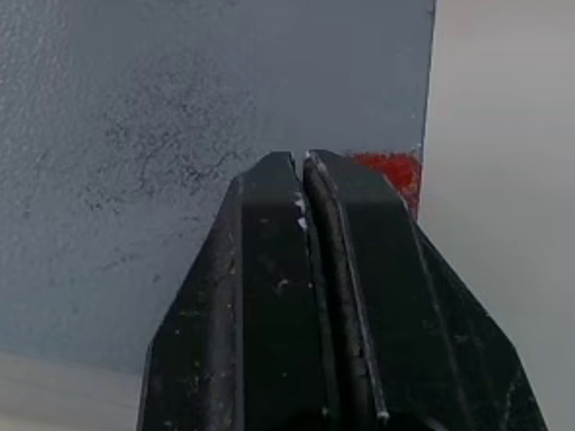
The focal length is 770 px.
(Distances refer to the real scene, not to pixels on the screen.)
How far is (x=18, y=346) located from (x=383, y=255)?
0.150 ft

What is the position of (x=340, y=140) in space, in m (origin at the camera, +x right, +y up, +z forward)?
(0.007, 0.011, 0.108)

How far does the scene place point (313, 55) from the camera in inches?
4.44

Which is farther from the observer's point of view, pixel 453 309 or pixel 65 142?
pixel 65 142

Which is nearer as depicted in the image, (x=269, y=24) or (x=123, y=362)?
(x=123, y=362)

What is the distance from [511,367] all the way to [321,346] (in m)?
0.02

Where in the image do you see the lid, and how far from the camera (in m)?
(138, 121), 0.104 m

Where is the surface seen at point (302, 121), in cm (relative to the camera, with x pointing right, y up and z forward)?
(0.2, 1.3, 10.8)

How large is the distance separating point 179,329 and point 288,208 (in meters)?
0.02

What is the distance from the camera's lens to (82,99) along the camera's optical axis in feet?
0.34

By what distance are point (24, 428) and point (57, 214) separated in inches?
2.31

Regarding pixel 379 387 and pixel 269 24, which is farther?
pixel 269 24

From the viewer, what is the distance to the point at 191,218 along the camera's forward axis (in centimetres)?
10.0

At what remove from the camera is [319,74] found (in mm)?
112

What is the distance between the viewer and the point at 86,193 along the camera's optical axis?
9.9 centimetres

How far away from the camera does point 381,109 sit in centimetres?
11.1

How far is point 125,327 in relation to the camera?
92 mm

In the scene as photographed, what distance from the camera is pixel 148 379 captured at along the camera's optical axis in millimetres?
67
